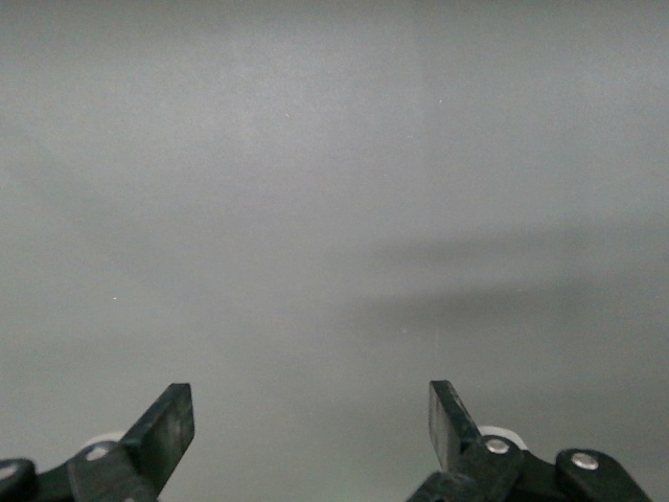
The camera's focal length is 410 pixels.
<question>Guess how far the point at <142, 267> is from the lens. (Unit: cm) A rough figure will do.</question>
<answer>About 54 cm</answer>
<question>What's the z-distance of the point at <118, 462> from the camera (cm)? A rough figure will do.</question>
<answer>About 10 cm</answer>
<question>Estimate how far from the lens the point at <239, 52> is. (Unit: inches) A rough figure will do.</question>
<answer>About 19 in</answer>
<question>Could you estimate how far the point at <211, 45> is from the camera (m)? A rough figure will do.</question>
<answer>About 0.47 m</answer>
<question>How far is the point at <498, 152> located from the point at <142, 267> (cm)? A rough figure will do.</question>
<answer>About 48 cm</answer>
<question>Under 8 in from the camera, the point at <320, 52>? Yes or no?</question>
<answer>No</answer>
